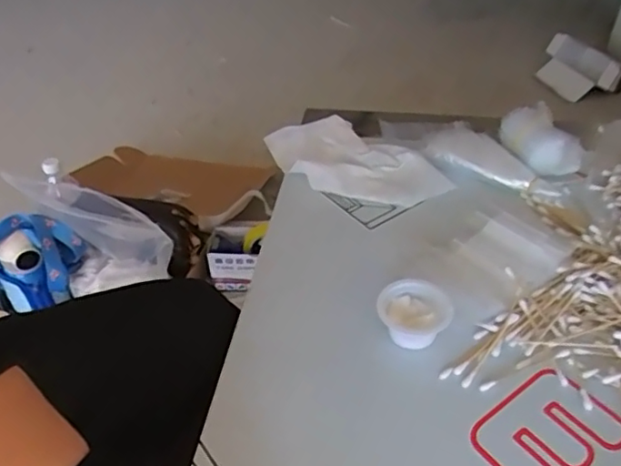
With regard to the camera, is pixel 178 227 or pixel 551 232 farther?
pixel 178 227

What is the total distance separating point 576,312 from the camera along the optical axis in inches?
16.84

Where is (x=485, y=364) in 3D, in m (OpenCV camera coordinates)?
(0.125, 0.093, 0.401)

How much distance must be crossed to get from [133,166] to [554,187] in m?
1.052

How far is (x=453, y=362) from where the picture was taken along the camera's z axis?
0.409 m

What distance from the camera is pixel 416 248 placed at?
484mm

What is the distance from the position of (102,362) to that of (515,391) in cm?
30.9

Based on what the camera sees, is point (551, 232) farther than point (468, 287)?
Yes

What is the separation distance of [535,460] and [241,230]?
2.581 feet

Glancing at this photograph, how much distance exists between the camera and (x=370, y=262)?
505 mm

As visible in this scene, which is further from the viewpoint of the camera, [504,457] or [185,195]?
[185,195]

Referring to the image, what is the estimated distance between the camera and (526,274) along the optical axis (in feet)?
1.498

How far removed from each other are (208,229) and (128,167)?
407mm

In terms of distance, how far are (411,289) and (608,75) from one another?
55.09 inches

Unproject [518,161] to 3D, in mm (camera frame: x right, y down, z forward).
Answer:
(208, -71, 562)

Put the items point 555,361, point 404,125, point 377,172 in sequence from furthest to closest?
point 404,125 > point 377,172 > point 555,361

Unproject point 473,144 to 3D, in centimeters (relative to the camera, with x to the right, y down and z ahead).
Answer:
(16.8, -9.1, 57.9)

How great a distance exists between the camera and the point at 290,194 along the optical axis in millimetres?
578

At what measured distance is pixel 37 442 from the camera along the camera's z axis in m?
0.273

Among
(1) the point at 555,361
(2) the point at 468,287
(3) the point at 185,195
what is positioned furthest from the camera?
(3) the point at 185,195

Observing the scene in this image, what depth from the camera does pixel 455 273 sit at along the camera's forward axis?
45.5cm

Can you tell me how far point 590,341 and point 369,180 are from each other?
0.252 metres

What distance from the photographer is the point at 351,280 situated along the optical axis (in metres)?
0.499
